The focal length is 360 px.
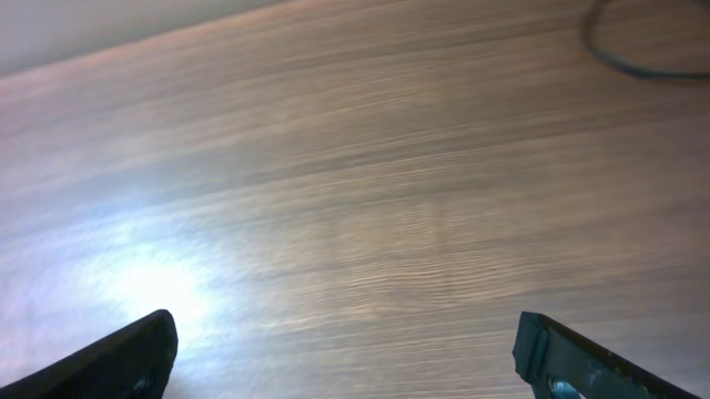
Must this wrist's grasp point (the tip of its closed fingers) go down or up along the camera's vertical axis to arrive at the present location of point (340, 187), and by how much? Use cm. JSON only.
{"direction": "up", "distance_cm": 4.6}

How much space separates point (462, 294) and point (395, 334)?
7.0 cm

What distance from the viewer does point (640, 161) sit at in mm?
332

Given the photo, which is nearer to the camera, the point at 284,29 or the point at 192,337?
the point at 192,337

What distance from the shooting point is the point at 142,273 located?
37.7cm

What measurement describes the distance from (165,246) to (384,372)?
257mm

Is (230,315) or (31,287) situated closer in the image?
(230,315)

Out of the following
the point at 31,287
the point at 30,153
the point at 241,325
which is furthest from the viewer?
the point at 30,153

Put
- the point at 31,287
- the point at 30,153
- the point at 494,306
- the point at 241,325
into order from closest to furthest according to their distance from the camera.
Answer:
the point at 494,306 → the point at 241,325 → the point at 31,287 → the point at 30,153

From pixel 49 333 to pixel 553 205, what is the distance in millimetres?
525

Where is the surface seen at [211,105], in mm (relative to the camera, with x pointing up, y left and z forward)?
(109, 164, 420)

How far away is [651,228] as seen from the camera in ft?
1.036

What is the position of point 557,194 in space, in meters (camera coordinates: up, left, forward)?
(0.004, -0.193, 0.336)

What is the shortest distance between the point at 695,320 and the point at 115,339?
40.3cm

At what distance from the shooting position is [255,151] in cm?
39.5

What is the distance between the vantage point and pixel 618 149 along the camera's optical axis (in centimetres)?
33.9

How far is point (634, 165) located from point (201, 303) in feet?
1.432

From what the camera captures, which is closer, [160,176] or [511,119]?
[511,119]

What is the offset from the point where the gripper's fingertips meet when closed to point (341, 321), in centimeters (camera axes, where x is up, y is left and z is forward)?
(-8.0, 0.9, 23.9)

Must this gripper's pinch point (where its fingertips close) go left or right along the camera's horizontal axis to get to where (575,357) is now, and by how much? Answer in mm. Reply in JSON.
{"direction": "right", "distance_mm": 47}

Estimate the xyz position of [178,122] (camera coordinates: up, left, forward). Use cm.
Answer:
(9.0, 20.4, 42.1)

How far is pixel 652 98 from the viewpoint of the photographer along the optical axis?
34.7 cm

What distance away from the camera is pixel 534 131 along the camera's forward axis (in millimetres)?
355

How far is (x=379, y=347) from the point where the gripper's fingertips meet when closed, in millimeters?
250

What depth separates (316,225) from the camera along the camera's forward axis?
1.188 ft

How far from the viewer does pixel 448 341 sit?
1.037 feet

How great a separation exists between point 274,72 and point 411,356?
33.6 centimetres
